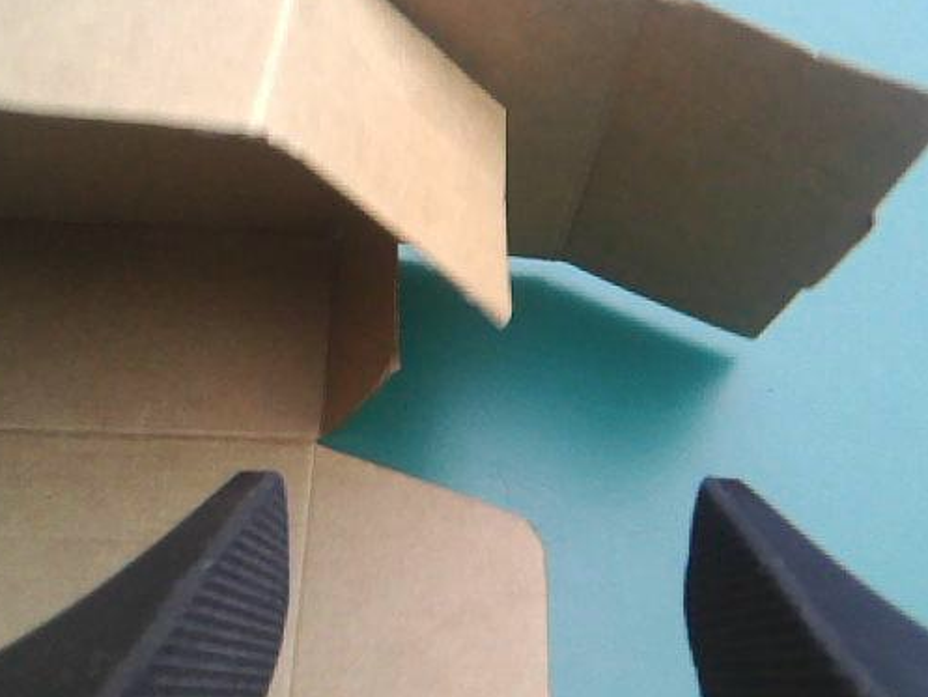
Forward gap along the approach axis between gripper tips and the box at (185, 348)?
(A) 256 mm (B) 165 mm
A
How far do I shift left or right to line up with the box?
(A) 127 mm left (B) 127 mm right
A
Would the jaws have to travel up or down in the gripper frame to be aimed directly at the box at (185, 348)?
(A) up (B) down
B
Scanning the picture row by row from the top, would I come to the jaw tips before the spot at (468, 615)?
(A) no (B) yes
B
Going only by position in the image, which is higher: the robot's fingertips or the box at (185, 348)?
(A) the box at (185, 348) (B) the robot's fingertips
A
